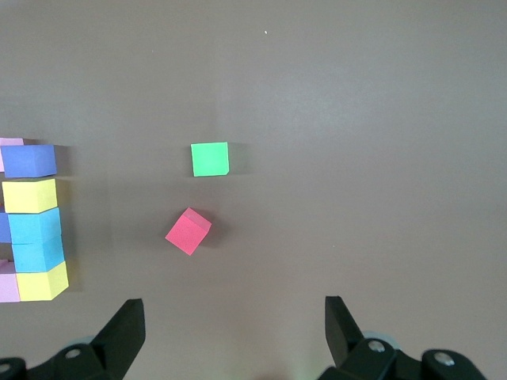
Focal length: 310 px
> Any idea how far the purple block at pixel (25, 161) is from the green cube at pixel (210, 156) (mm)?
344 mm
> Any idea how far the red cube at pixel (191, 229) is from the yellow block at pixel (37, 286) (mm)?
331 mm
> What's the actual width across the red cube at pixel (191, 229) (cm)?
5.9 cm
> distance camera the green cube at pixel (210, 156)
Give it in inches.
22.2 in
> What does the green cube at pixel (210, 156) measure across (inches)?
2.6 in
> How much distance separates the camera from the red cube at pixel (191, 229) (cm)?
58.4 cm
